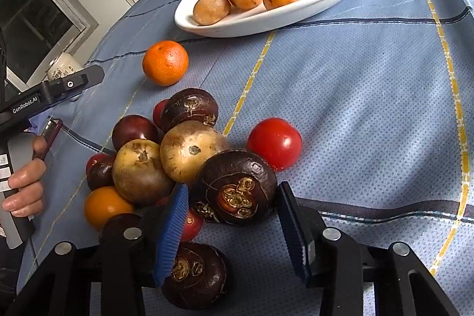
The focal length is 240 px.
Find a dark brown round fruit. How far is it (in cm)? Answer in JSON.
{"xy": [235, 184], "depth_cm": 11.1}
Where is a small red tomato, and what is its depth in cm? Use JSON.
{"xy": [274, 137], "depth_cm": 12.6}
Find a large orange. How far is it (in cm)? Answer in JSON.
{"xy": [165, 61], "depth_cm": 22.2}
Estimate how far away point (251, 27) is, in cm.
19.7
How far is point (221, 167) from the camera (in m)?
0.114
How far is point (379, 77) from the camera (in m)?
0.142
